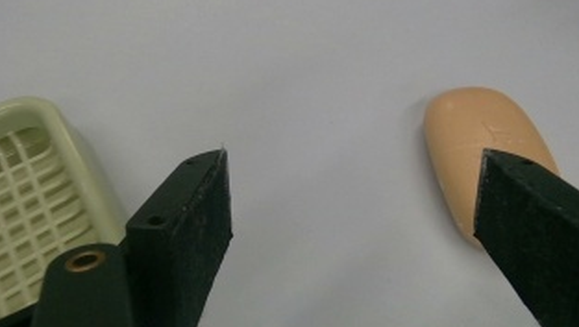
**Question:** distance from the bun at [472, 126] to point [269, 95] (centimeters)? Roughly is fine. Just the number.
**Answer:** 11

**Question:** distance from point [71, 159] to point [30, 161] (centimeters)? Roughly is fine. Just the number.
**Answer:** 3

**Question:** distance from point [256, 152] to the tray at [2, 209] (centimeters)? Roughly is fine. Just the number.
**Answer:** 12

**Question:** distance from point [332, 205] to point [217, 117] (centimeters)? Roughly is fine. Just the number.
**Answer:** 8

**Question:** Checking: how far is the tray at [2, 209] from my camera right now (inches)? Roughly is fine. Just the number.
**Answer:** 7

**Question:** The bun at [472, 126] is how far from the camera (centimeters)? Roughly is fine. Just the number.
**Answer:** 19

